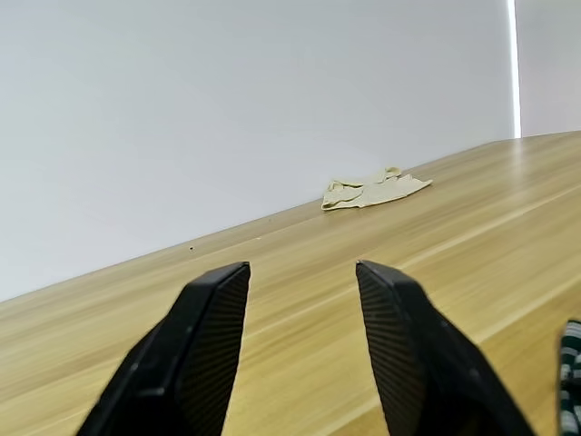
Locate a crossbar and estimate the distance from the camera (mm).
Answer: not in the image
